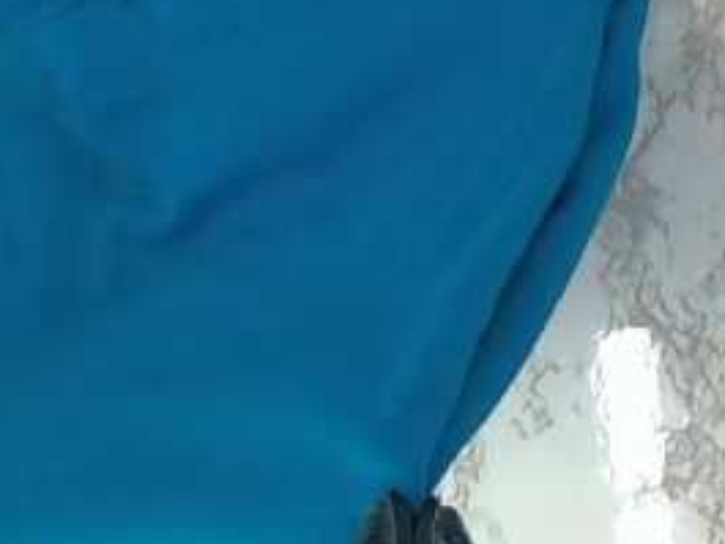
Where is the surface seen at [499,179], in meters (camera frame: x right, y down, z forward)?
(0.032, -0.021, 0.246)

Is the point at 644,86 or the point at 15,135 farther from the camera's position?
the point at 15,135

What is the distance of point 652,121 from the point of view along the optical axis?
9.83 inches

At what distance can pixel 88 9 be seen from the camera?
1.056 ft

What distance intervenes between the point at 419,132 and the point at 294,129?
40mm

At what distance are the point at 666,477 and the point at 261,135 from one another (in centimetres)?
14.0

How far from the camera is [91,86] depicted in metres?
0.324

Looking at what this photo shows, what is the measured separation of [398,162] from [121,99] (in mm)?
95

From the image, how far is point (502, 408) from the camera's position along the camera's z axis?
287mm

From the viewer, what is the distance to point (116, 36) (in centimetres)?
31.8

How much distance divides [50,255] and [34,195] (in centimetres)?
2.3

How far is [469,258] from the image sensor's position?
0.238 metres

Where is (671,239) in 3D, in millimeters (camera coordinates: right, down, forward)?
(74, -8, 252)

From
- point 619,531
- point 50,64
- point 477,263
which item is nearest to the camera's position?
point 477,263

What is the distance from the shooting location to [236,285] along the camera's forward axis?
0.932 ft

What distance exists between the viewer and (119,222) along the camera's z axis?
1.052ft

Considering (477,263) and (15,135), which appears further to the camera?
(15,135)

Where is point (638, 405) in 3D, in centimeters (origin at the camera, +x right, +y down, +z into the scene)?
(7.0, 3.4, 26.4)

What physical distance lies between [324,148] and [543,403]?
8.8cm

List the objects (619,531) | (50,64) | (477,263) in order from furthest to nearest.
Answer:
(50,64), (619,531), (477,263)

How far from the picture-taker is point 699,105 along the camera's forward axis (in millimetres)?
244

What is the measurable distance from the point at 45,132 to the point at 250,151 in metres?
0.080
